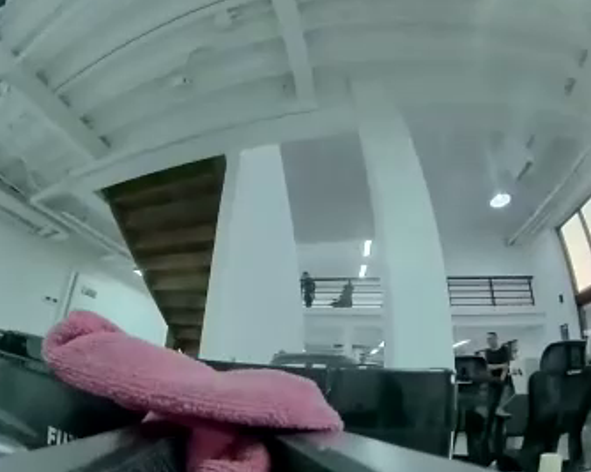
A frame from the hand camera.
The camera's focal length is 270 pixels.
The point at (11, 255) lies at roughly 2.001 m from the camera.
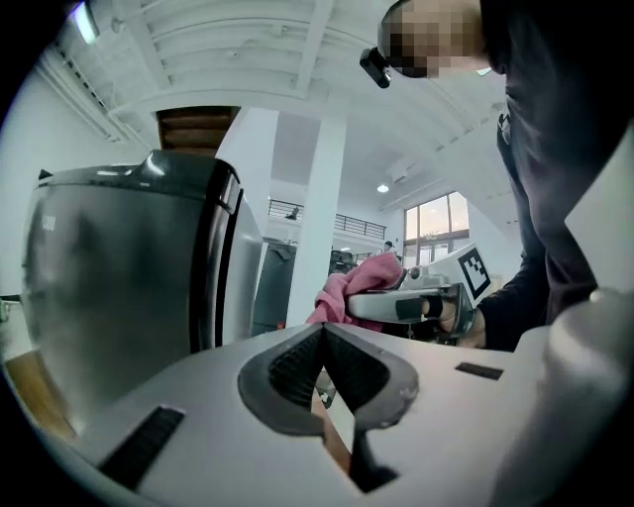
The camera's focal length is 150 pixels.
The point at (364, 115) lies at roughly 1.257 m from the camera.
